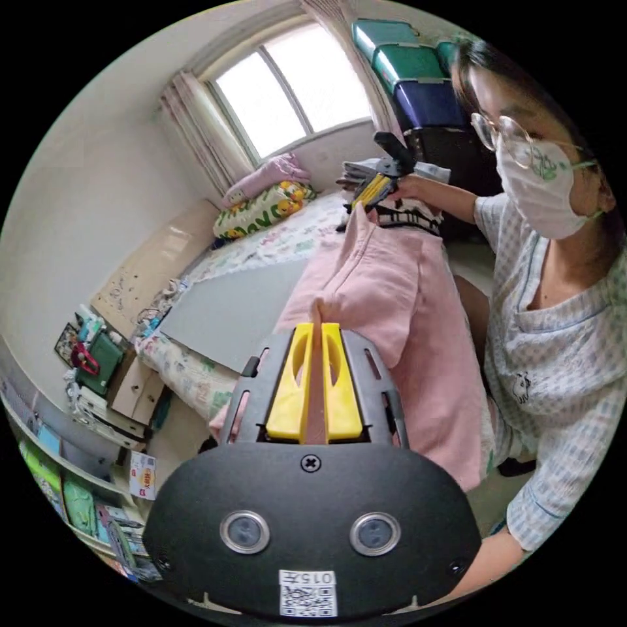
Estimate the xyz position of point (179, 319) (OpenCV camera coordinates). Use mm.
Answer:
(-1385, 9, 1564)

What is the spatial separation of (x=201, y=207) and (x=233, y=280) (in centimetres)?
326.8

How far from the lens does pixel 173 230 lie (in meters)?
2.732

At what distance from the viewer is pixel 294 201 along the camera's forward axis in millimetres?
2277

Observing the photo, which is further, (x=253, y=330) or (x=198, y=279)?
(x=198, y=279)

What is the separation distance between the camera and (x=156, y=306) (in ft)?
7.032

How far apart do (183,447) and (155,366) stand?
105.2 centimetres

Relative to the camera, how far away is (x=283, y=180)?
85.36 inches

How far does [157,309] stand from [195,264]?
1.349 m

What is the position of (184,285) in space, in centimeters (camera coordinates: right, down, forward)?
(-193.4, -49.8, 227.8)

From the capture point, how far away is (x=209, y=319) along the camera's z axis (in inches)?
46.78

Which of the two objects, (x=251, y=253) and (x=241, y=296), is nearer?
(x=241, y=296)

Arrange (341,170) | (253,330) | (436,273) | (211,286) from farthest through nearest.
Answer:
(341,170) > (211,286) > (253,330) > (436,273)

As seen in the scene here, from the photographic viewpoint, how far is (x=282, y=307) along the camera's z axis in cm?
85.3

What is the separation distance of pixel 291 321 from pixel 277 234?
4.846 ft

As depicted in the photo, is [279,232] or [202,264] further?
[202,264]

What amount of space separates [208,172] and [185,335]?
3569 mm

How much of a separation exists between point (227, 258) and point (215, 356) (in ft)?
5.663

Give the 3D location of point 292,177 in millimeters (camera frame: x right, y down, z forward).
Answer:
(-345, -2120, 2254)

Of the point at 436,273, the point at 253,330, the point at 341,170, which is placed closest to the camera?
the point at 436,273

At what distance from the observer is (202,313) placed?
1328 millimetres

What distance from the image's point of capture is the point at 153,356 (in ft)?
4.595

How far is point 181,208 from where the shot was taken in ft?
9.140
